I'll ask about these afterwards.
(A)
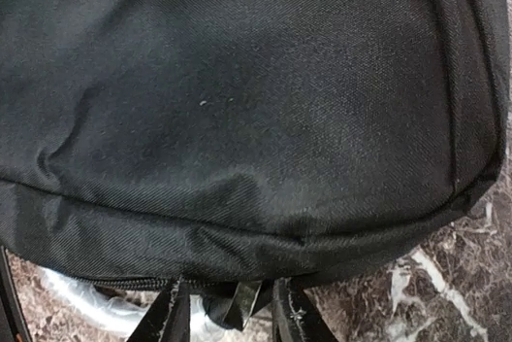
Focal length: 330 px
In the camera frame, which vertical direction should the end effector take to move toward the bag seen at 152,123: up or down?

up

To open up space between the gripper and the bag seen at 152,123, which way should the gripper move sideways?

right

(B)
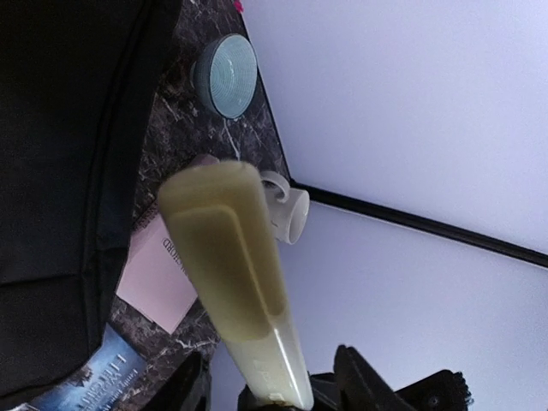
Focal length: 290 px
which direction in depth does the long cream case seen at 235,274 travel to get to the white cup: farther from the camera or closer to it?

farther

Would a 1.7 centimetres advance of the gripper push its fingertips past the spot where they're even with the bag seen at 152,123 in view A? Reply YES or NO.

NO

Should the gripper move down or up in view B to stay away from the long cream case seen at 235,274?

down

